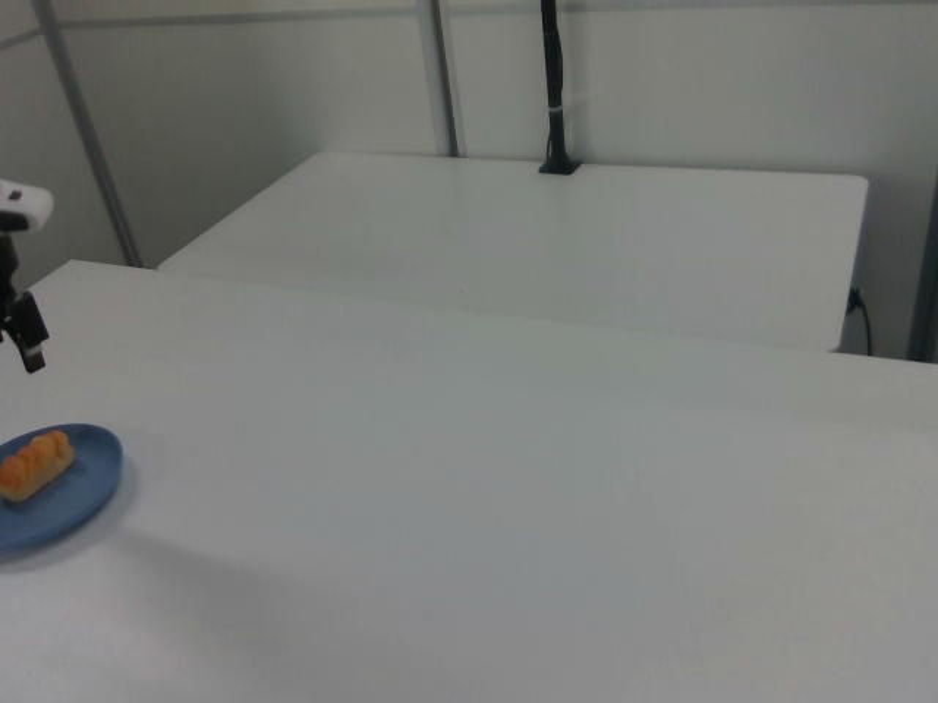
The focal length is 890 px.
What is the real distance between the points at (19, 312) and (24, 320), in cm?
1.0
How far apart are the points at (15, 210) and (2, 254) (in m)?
0.07
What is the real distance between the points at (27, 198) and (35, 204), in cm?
1.5
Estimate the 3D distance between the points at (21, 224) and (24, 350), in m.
0.16
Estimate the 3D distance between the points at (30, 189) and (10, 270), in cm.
9.2
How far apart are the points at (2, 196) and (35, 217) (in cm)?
4.3
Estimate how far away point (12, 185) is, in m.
0.97
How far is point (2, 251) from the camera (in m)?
0.97
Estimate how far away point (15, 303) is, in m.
0.97
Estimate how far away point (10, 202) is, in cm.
94.0
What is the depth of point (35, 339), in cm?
99.5
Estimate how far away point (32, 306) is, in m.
0.98
